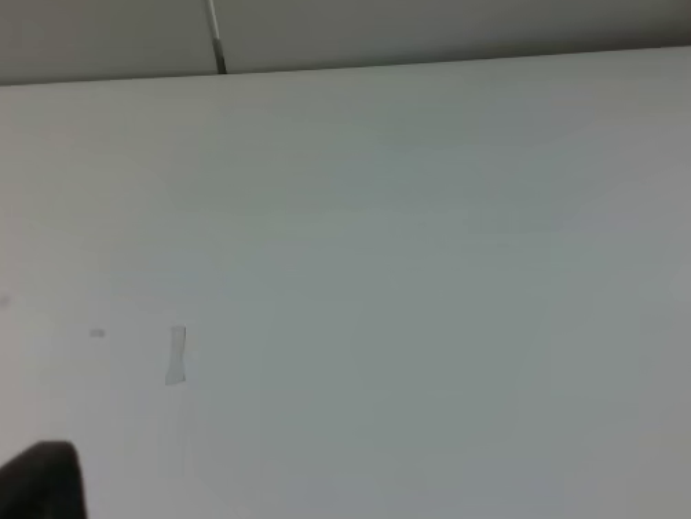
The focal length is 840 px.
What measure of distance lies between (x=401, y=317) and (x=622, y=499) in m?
0.158

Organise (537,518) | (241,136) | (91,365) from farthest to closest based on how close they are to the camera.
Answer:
1. (241,136)
2. (91,365)
3. (537,518)

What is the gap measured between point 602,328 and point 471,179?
0.153 m

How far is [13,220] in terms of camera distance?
0.574 m

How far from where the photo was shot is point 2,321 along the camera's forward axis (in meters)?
0.505

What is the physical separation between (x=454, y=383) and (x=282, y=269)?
0.445 ft

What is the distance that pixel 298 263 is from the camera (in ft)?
1.728

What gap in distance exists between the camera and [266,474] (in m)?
0.420

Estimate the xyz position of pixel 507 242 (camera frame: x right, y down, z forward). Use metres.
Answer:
(0.103, -0.011, 0.532)

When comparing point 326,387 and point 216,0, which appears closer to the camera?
point 326,387

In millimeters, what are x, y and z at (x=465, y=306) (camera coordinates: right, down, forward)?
(72, 28, 495)

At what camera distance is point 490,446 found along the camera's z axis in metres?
0.425

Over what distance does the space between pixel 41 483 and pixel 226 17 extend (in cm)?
65.5

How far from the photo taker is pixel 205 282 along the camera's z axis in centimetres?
51.9

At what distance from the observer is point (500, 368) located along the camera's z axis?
1.510ft

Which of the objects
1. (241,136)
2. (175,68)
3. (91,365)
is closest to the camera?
(91,365)

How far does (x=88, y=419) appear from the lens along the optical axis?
44.6 centimetres

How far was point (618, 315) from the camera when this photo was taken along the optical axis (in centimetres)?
48.4

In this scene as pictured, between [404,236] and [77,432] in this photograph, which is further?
[404,236]

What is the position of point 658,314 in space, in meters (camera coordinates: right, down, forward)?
(0.182, 0.032, 0.484)

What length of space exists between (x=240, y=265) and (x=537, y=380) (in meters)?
0.197

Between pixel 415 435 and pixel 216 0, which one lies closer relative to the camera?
pixel 415 435

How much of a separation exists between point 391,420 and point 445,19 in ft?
1.354
